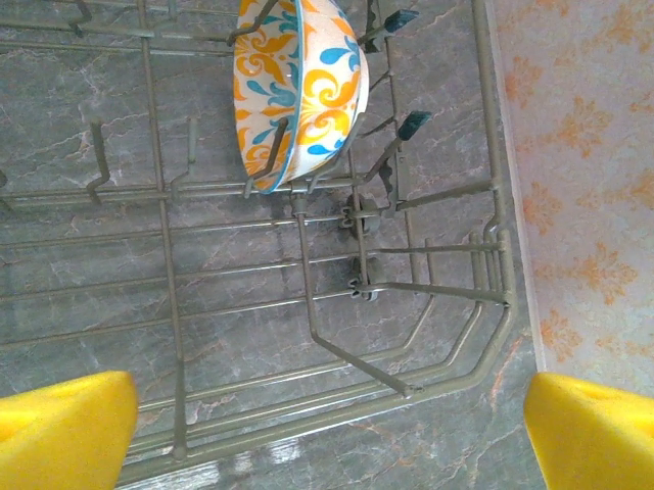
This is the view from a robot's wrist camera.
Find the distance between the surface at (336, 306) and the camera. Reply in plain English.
Measured from the camera, the surface at (336, 306) is 321 millimeters away.
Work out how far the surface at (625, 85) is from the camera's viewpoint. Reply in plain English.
The depth of the surface at (625, 85) is 343 millimeters.
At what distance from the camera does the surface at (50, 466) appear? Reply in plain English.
The distance from the camera to the surface at (50, 466) comes out to 66 millimeters.
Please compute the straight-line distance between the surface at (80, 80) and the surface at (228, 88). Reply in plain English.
The actual distance between the surface at (80, 80) and the surface at (228, 88) is close to 98 millimeters.
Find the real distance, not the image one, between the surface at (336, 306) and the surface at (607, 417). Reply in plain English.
In the real scene, the surface at (336, 306) and the surface at (607, 417) are separated by 256 millimeters, point to point.
